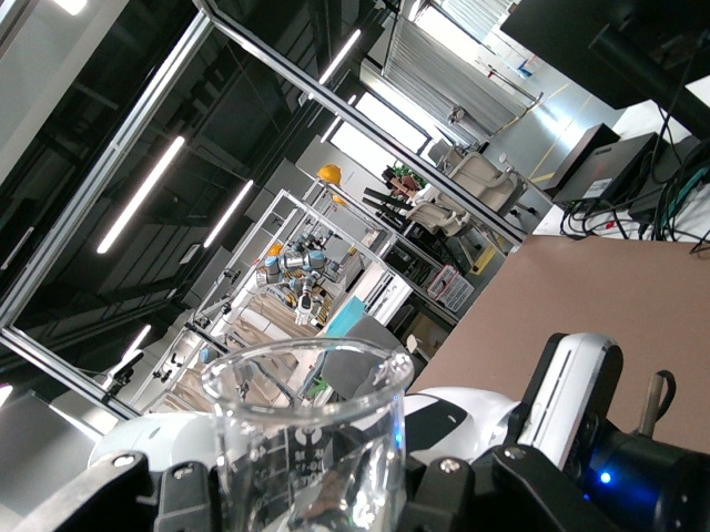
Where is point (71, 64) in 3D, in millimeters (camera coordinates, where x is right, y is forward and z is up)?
(-1425, 2118, 1013)

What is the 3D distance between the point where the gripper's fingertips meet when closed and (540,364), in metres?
0.16

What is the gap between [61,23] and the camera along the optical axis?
6.684ft

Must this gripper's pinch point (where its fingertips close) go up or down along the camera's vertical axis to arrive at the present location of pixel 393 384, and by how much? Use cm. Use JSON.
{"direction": "up", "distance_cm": 3.1}

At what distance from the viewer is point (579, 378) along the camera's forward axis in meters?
0.24

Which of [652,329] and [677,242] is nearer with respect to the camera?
[652,329]

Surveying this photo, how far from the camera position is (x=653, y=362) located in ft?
1.97

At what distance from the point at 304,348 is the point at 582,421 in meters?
0.17

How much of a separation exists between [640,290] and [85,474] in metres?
0.82

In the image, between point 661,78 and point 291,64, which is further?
point 291,64

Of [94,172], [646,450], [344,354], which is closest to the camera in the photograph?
[344,354]

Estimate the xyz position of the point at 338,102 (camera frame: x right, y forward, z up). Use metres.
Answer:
(-0.054, 1.240, 0.479)

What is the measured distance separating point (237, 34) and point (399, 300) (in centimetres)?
158.3

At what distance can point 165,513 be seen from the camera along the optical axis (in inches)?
3.56

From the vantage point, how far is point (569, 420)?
0.23 meters

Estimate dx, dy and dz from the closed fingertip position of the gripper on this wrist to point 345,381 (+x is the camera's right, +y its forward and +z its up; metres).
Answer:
(0.007, -0.032, 0.025)

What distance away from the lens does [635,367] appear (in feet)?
2.04

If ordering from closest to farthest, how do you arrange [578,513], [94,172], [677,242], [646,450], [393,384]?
1. [578,513]
2. [393,384]
3. [646,450]
4. [677,242]
5. [94,172]

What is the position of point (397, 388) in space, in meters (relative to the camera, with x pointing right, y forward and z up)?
(0.010, 0.104, -0.029)

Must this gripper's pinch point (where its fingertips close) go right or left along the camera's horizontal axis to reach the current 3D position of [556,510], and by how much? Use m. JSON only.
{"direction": "right", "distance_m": 0.049}

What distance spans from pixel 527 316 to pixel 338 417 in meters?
0.99

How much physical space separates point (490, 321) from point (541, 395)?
36.69 inches

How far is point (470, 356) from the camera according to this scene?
1.12 meters

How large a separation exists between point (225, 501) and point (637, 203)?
3.170 feet

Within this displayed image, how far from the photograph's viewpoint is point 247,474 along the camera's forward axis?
0.10 m

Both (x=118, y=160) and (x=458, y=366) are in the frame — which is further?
(x=118, y=160)

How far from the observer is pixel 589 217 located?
0.96 metres
